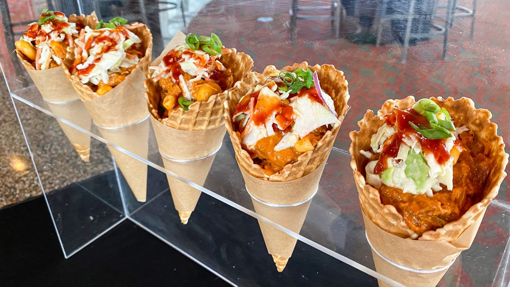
1. larger object among the food-filled cone located at (x=293, y=173) and the plastic cone holder ring located at (x=406, y=267)? Reply in plain English.
Judging true size, the larger of the food-filled cone located at (x=293, y=173) and the plastic cone holder ring located at (x=406, y=267) is the food-filled cone.
2. How much jaw opening does the sliced green onion located at (x=432, y=132) require? Roughly is fine. Reply in plain English.
The width of the sliced green onion located at (x=432, y=132) is 1 cm.
3. What's the physical length of the sliced red onion located at (x=320, y=94)? Roughly is fine. Reply in plain English.
The estimate for the length of the sliced red onion located at (x=320, y=94) is 4 cm.
4. Okay, and how long is the sliced green onion located at (x=432, y=132)? Roughly is fine. Reply in plain English.
The real-world length of the sliced green onion located at (x=432, y=132) comes to approximately 3 cm.
5. Depth-wise, which is further back, the sliced red onion located at (x=320, y=94) or the sliced green onion located at (x=432, y=132)? Reply in plain English.
Comparing how far the sliced red onion located at (x=320, y=94) and the sliced green onion located at (x=432, y=132) are from the camera, the farther is the sliced red onion.
6. is the green cabbage piece located at (x=416, y=168) over 4 cm wide
Reply YES or NO.
NO.
7. Give me the depth of the green cabbage piece located at (x=416, y=168). Roughly is fine. Reply in plain English.
The estimated depth of the green cabbage piece located at (x=416, y=168) from the camera is 33 cm.
